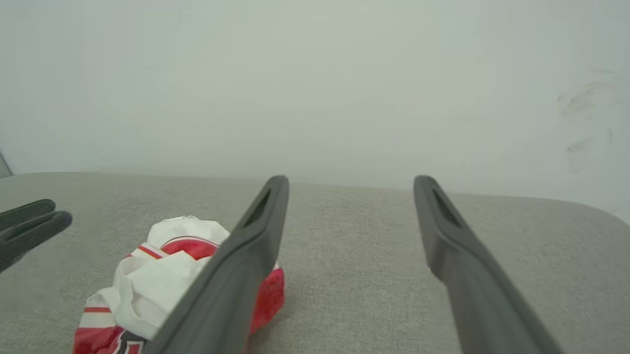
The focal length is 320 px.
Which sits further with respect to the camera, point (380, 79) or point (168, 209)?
point (380, 79)

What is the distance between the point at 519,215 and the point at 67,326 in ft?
1.70

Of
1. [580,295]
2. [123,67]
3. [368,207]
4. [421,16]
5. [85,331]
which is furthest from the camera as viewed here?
[123,67]

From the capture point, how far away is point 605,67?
1.572ft

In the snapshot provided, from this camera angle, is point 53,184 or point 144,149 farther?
point 144,149

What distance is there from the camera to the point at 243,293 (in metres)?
0.07

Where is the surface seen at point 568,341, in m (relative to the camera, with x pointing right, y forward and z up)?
(0.213, 0.241, -0.140)

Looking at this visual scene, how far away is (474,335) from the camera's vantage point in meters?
0.06

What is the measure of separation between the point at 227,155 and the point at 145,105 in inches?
8.16

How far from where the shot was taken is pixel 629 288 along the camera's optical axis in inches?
11.17

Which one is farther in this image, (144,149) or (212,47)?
(144,149)

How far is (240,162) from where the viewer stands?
2.387 feet

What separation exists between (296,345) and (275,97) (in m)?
0.49

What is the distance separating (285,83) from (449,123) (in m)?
0.33

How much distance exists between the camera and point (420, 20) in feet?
1.70

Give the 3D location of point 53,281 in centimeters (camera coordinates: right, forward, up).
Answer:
(-27.3, 34.4, -10.9)

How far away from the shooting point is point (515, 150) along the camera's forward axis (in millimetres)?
580

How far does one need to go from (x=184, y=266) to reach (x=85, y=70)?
69.1 cm

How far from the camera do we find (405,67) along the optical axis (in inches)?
21.94

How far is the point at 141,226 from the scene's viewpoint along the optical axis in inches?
16.59

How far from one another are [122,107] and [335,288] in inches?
26.52

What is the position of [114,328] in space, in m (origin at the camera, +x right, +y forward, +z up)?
(-0.138, 0.227, -0.105)

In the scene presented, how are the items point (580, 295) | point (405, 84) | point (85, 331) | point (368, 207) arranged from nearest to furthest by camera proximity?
point (85, 331) < point (580, 295) < point (368, 207) < point (405, 84)
